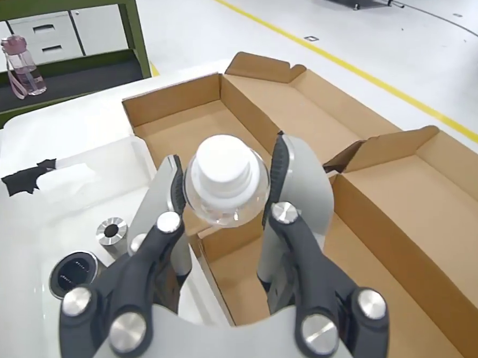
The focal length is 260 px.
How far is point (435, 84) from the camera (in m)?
1.835
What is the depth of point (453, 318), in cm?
25.5
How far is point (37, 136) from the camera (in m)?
0.513
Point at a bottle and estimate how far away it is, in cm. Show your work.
Position in the image: (28, 79)
Opposite edges: (10, 36), (32, 94)
Span in the image = sqrt((32 - 10)^2 + (94 - 36)^2) = 62 px
Actual span: about 21.1 cm
Depth = focal length * actual span / span in the image = 260 * 21.1 / 62 = 88.5 cm
